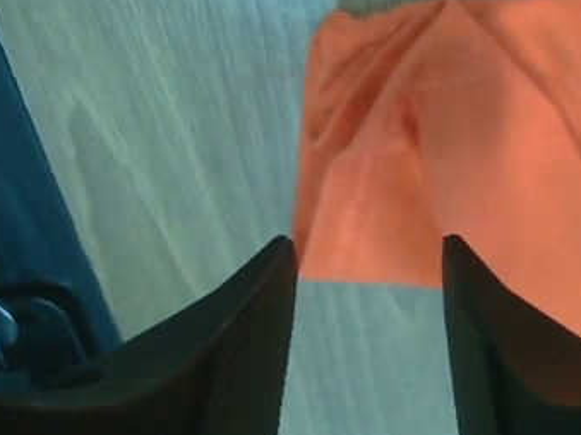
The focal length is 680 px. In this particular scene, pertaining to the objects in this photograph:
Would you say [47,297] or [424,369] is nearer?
[424,369]

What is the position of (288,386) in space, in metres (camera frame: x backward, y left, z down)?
(-0.274, 0.000, 0.066)

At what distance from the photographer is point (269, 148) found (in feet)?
0.676

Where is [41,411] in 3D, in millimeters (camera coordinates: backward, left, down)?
(-47, 16, 12)

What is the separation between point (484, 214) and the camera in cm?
18.7

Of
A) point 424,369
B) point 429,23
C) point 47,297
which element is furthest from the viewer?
point 47,297

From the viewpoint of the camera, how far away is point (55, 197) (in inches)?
9.33

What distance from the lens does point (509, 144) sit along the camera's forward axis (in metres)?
0.177

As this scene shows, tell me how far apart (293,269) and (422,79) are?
0.066 m

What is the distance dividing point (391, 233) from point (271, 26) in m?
0.071

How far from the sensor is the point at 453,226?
191 millimetres

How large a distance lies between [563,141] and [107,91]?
13.2 cm

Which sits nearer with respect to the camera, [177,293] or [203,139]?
[203,139]

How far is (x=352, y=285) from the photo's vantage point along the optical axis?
0.233 metres

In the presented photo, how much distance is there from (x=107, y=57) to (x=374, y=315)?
0.122 m

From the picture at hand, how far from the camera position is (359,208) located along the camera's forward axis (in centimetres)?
20.1

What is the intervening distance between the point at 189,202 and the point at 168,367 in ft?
0.475

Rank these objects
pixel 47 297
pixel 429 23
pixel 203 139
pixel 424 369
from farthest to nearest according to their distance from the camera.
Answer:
pixel 47 297 → pixel 424 369 → pixel 203 139 → pixel 429 23

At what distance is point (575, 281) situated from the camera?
0.637ft

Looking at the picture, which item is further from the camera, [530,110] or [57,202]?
[57,202]

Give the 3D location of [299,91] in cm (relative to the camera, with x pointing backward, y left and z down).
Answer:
(-19.2, -0.3, -3.6)

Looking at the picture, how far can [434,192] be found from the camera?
18.9 centimetres

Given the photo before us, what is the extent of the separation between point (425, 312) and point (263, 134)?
3.36 inches
